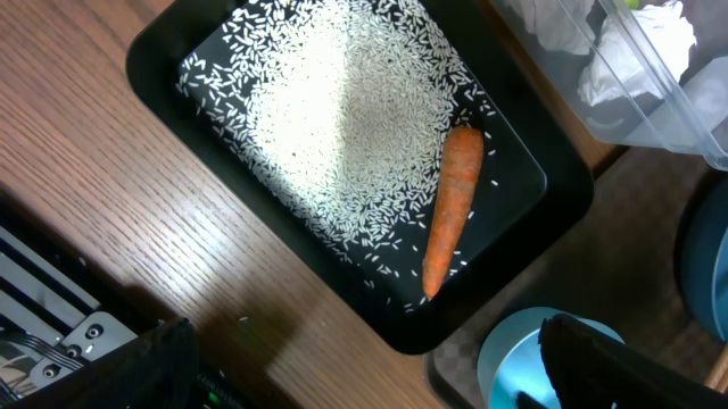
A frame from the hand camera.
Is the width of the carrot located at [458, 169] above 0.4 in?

yes

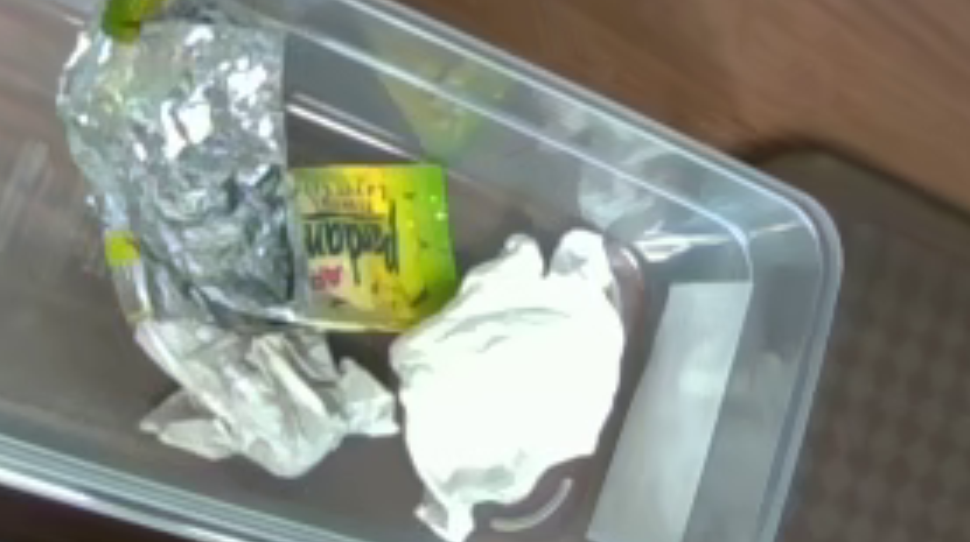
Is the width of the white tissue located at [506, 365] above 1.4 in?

yes

